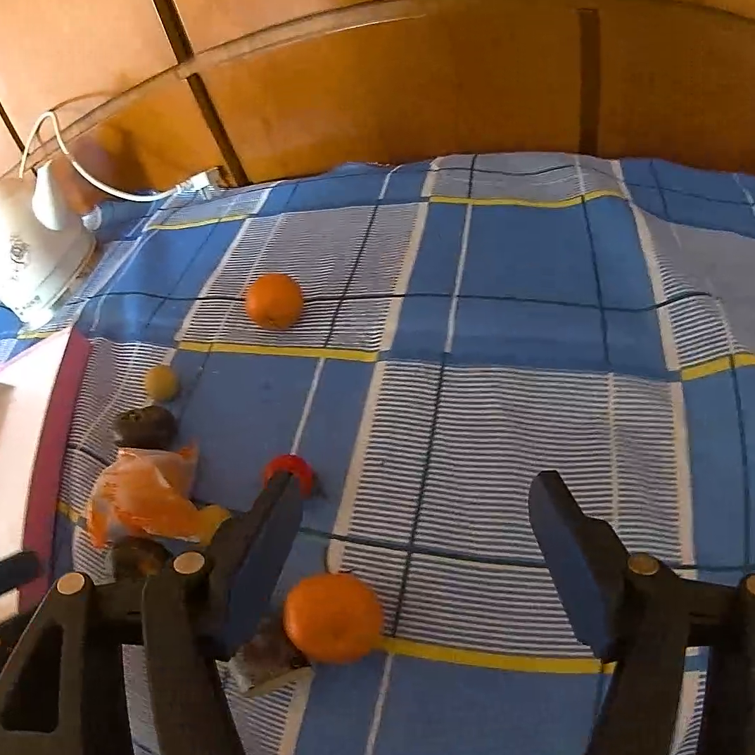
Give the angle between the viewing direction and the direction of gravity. Around 36 deg
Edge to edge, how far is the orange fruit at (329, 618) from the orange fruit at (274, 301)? Around 6.6 inches
